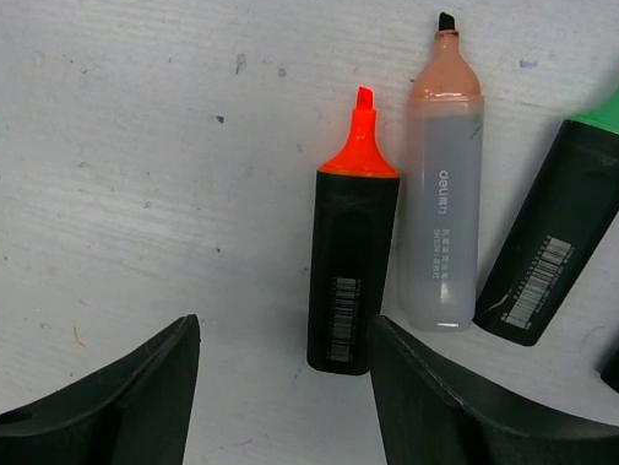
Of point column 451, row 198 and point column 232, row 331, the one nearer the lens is point column 451, row 198.
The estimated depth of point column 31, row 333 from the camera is 19.8 centimeters.
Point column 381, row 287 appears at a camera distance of 16.9 centimeters.
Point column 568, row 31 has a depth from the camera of 15.5 centimeters.
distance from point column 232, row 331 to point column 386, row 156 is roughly 8.9 centimeters
